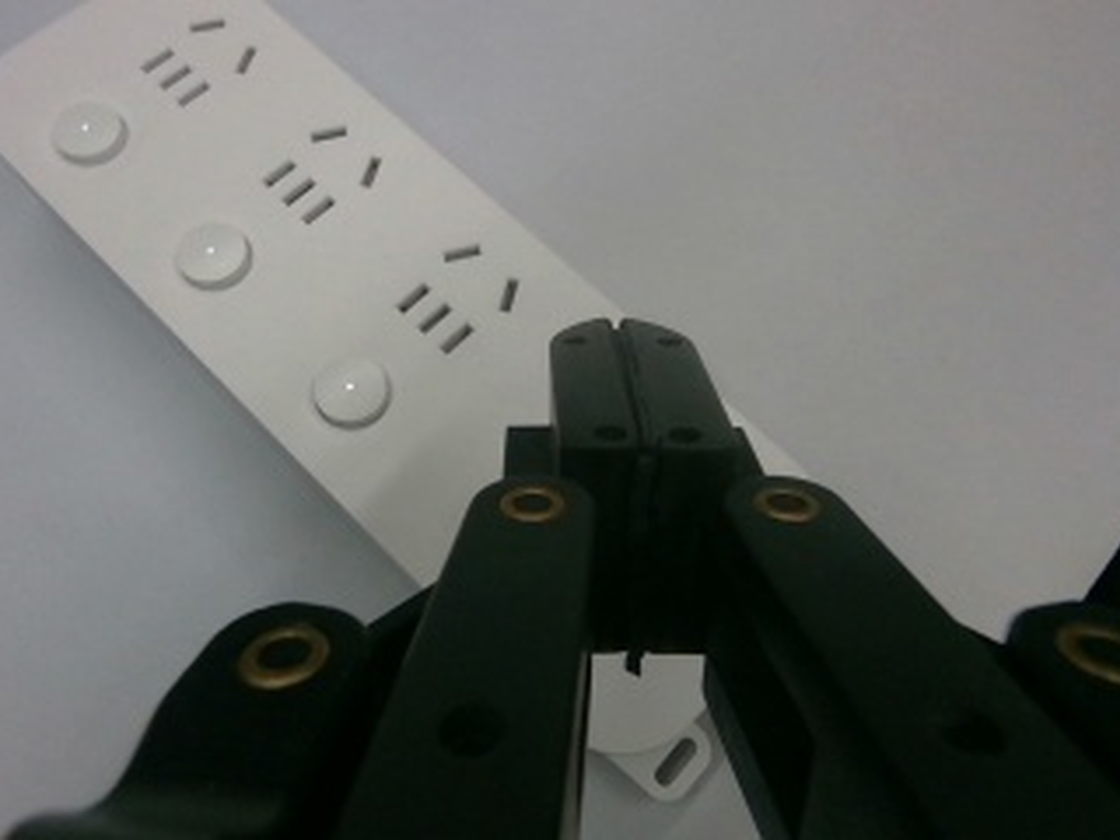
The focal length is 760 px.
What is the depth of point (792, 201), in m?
0.21
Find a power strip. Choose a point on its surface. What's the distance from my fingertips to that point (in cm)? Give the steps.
Where the fingertips would meet: pixel (631, 433), depth ≈ 11.2 cm
Power strip: pixel (358, 292), depth ≈ 15.6 cm
Forward = object depth − fingertip depth = 15.6 − 11.2 = 4.4 cm
Right of the fingertips ≈ -5.2 cm
Down from the fingertips ≈ -2.8 cm
Total distance = √(forward² + right² + down²) = √(4.4² + (-5.2)² + (-2.8)²) = 7.4 cm
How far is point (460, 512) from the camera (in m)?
0.14
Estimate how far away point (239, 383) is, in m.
0.15
